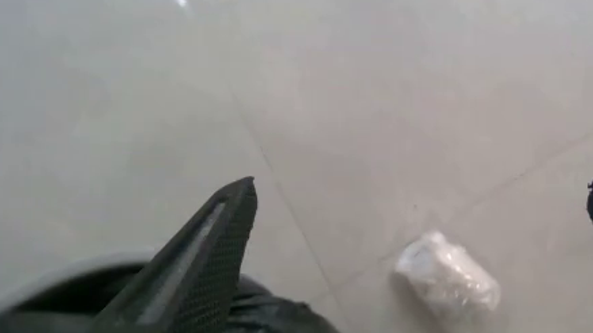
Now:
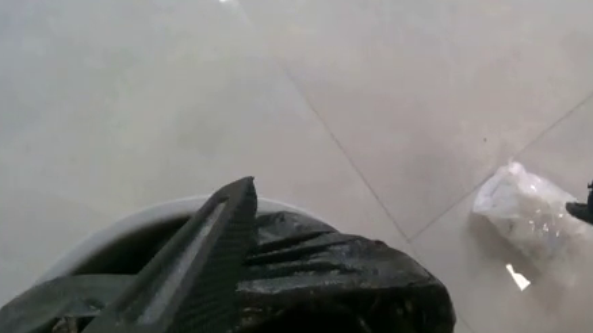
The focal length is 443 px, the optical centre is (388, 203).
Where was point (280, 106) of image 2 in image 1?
[234, 150]
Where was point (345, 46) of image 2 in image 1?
[303, 105]
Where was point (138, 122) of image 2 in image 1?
[91, 144]
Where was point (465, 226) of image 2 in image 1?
[386, 283]
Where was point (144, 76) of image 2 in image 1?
[105, 101]
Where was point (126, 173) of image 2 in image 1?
[69, 191]
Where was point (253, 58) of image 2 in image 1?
[216, 102]
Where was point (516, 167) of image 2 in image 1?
[437, 236]
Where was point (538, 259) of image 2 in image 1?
[446, 320]
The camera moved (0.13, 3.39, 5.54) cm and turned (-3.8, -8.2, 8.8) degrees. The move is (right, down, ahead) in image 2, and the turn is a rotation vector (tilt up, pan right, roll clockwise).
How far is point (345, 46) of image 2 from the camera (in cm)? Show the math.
Match in image 1: (303, 105)
Lens distortion: small
With the camera's turn undone = (303, 105) rotated by (3.8, 8.2, -8.8) degrees = (350, 85)
Shift in y = 85 - 46 = 39 px
Pixels from centre = 85 - 203 = -118 px
Depth = (focal length * move down - pixels from centre * move ahead) / shift = (443 * 3.39 - (-118) * 5.54) / 39 = (1501.77 - (-653.72)) / 39 = 2155.49 / 39 = 55.3 cm
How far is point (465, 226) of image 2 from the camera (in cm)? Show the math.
Match in image 1: (386, 283)
Lens distortion: small
With the camera's turn undone = (386, 283) rotated by (3.8, 8.2, -8.8) degrees = (459, 248)
Shift in y = 248 - 226 = 22 px
Pixels from centre = 248 - 203 = 45 px
Depth = (focal length * move down - pixels from centre * move ahead) / shift = (443 * 3.39 - 45 * 5.54) / 22 = (1501.77 - 249.3) / 22 = 1252.47 / 22 = 56.9 cm
